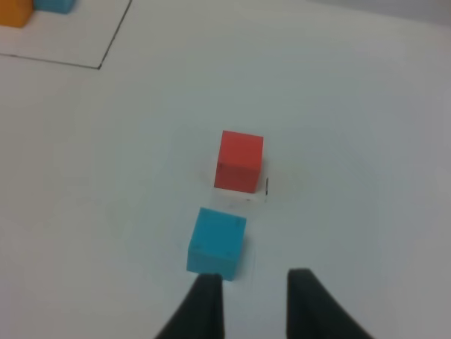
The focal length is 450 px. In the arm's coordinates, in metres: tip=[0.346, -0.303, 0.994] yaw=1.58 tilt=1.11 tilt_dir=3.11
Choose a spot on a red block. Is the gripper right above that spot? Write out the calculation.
Red block: pixel (239, 160)
Where the gripper would land: below the picture
Error right in the picture ≈ 0.027 m
Error up in the picture ≈ 0.224 m
Picture right, in the arm's axes = (cos(yaw), sin(yaw)) = (cos(1.58), sin(1.58)) = (-0.009, 1.000)
Picture up, in the arm's axes = (-sin(yaw), cos(yaw)) = (-1.000, -0.009)
Move = error right · picture right + error up · picture up = 0.027 · (-0.009, 1.000) + 0.224 · (-1.000, -0.009) = (-0.224, 0.025) m
Goal = tip + move = (0.346, -0.303) + (-0.224, 0.025) = (0.122, -0.278) m
Length of the move = √((-0.224)² + 0.025²) = 0.225 m
Lined up (within 0.02 m)? 0.225 ≥ 0.02, so no
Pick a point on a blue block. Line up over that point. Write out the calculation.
Blue block: pixel (218, 235)
Where the gripper would land: below the picture
Error right in the picture ≈ 0.008 m
Error up in the picture ≈ 0.149 m
Picture right, in the arm's axes = (cos(yaw), sin(yaw)) = (cos(1.58), sin(1.58)) = (-0.009, 1.000)
Picture up, in the arm's axes = (-sin(yaw), cos(yaw)) = (-1.000, -0.009)
Move = error right · picture right + error up · picture up = 0.008 · (-0.009, 1.000) + 0.149 · (-1.000, -0.009) = (-0.149, 0.007) m
Goal = tip + move = (0.346, -0.303) + (-0.149, 0.007) = (0.197, -0.296) m
Length of the move = √((-0.149)² + 0.007²) = 0.149 m
Lined up already (within 0.02 m)? 0.149 ≥ 0.02, so no
